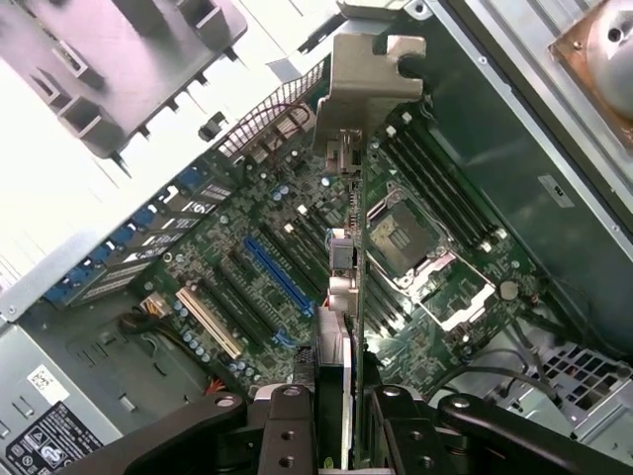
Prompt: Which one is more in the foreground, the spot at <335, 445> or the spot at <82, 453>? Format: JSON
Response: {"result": "spot at <335, 445>"}

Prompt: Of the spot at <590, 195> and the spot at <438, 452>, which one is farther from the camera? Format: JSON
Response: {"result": "spot at <590, 195>"}

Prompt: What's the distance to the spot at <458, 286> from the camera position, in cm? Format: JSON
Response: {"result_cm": 40}

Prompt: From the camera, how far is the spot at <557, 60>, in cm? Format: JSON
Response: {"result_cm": 41}

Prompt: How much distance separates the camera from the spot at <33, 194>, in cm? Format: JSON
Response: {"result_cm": 40}

